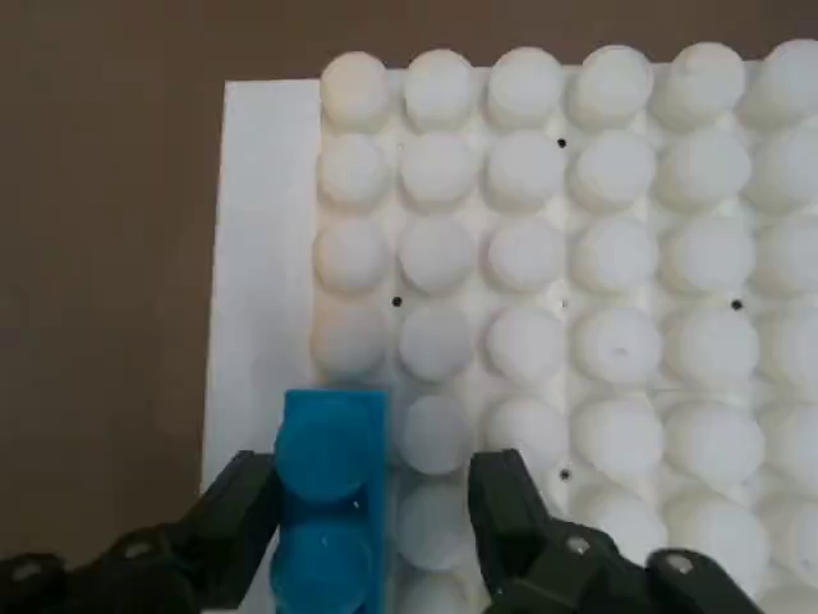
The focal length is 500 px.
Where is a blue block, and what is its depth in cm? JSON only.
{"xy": [330, 441], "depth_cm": 13.0}
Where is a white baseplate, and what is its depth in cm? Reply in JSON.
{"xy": [646, 367], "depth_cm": 16.4}
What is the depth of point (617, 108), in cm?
17.5
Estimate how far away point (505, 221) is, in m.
0.178
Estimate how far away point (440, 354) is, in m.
0.172
